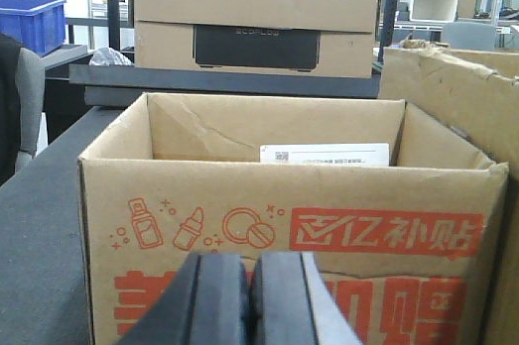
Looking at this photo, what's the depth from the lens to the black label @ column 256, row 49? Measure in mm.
Approximately 1030 mm

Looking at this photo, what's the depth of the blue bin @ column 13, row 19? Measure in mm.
Approximately 1532 mm

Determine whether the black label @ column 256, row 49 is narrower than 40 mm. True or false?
False

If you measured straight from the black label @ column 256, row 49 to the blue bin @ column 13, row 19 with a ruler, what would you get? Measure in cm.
Approximately 91.2 cm

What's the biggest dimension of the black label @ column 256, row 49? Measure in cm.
Approximately 26.0 cm

